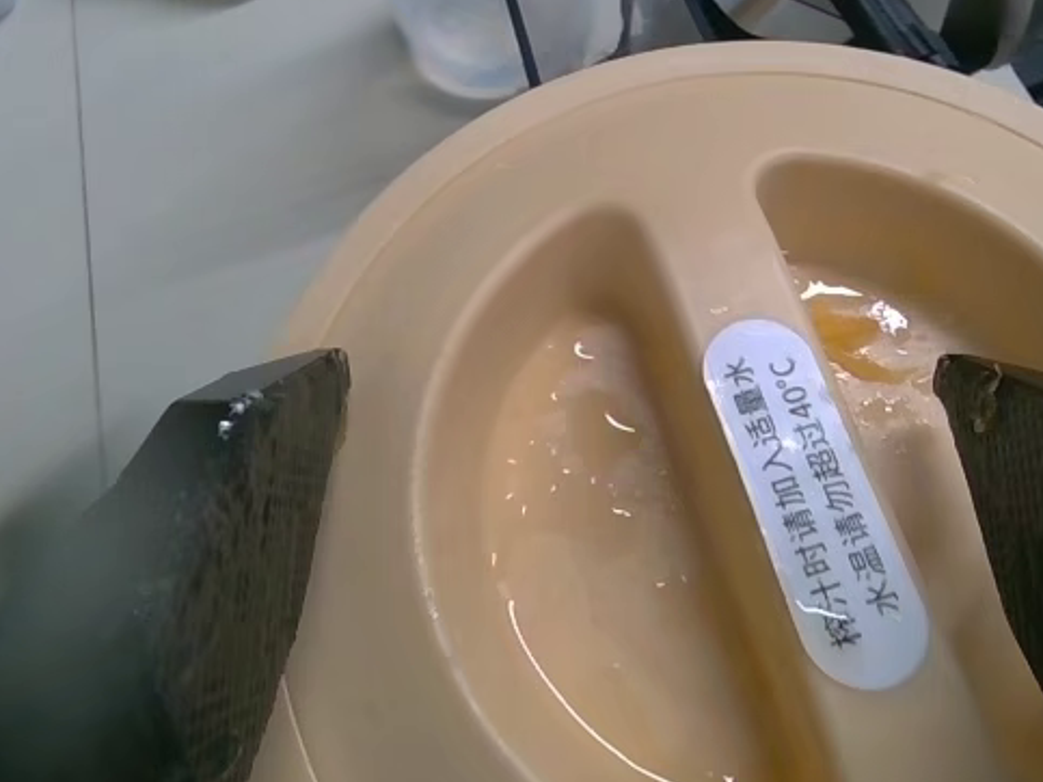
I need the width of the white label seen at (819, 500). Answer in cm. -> Approximately 1.3 cm.
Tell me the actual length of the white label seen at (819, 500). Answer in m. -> It's about 0.041 m long.
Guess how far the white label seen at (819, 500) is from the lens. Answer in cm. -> Somewhere near 9.1 cm.
